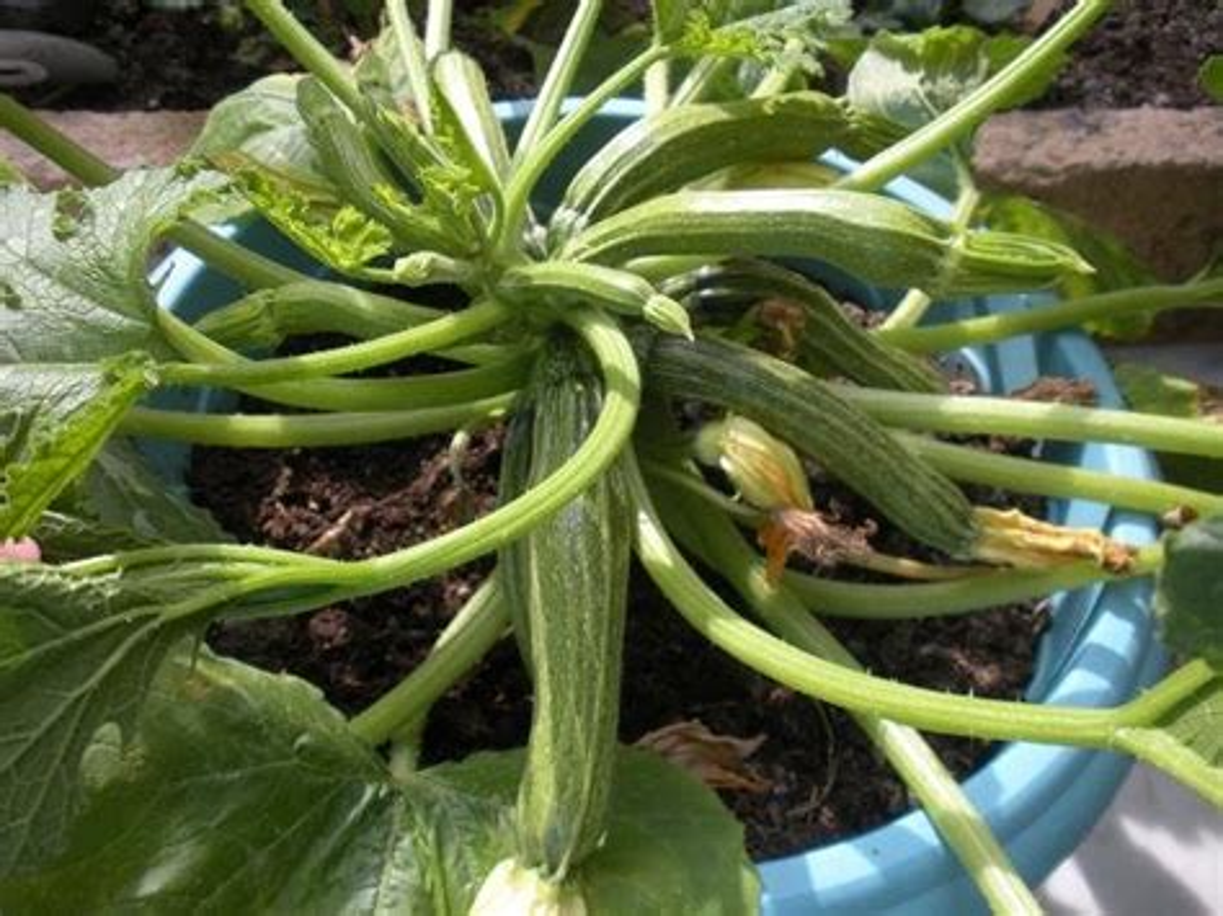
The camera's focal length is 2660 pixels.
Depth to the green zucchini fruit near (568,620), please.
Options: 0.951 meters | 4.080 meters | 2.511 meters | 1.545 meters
0.951 meters
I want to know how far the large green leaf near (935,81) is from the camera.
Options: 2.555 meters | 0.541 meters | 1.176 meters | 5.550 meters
1.176 meters
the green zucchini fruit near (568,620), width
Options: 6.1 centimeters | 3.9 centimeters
3.9 centimeters
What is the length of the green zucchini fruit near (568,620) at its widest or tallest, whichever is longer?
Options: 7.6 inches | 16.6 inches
7.6 inches
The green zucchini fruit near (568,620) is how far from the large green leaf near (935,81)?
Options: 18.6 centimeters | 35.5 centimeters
35.5 centimeters
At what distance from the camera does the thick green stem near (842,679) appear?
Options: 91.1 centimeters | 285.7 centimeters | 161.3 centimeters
91.1 centimeters
